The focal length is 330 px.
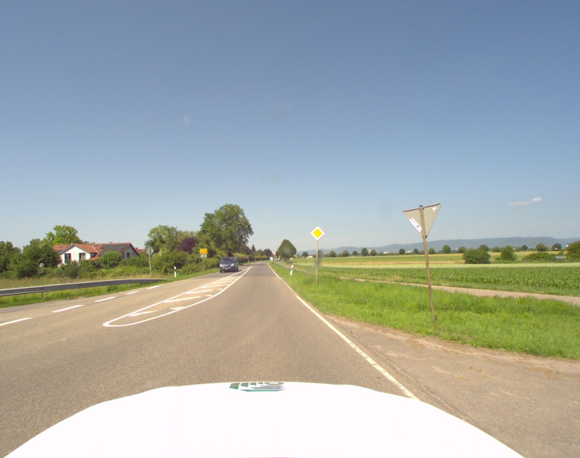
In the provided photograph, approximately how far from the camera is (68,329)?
7.29m

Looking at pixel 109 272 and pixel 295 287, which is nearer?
pixel 295 287

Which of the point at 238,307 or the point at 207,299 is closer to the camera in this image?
the point at 238,307

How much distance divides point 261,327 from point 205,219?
7268 centimetres

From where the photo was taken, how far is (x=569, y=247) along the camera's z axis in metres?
75.8

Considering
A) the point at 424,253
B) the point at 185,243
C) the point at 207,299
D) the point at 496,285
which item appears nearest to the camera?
the point at 424,253

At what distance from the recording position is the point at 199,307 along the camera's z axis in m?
10.4

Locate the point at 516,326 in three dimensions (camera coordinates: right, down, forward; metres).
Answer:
(5.30, 2.32, 8.45)

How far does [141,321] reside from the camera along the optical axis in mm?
7807

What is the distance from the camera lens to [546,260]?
3013 inches

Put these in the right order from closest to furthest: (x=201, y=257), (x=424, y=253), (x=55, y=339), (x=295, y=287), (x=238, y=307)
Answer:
(x=55, y=339)
(x=424, y=253)
(x=238, y=307)
(x=295, y=287)
(x=201, y=257)

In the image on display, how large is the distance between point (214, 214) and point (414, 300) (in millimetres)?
70376

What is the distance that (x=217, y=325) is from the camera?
723cm

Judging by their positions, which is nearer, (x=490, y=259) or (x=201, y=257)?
(x=201, y=257)

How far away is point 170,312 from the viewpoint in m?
9.16

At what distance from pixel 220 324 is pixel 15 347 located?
401 centimetres

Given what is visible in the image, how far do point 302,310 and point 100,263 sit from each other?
5464 centimetres

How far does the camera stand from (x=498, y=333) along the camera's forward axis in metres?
6.97

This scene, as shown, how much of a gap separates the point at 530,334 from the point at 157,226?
61.4 m

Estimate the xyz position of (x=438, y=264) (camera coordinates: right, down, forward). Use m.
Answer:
(30.56, 7.60, 73.95)

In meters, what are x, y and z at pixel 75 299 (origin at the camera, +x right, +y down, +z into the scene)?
(-10.59, 3.38, 15.04)

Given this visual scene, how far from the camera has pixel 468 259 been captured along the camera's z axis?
75.9 m

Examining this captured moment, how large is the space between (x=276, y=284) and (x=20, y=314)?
12615 millimetres
